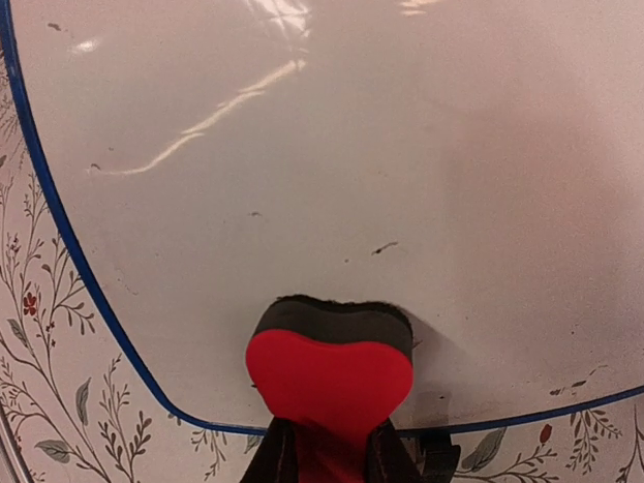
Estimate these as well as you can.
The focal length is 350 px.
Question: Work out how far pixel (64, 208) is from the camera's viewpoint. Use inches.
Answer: 3.2 in.

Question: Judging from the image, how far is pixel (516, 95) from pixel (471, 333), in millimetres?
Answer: 63 mm.

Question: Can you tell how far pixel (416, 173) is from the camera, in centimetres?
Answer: 6.7 cm.

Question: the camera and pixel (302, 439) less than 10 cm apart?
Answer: Yes.

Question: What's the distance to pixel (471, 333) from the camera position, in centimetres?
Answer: 8.9 cm.

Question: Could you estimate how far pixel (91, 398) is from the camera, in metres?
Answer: 0.153 m.

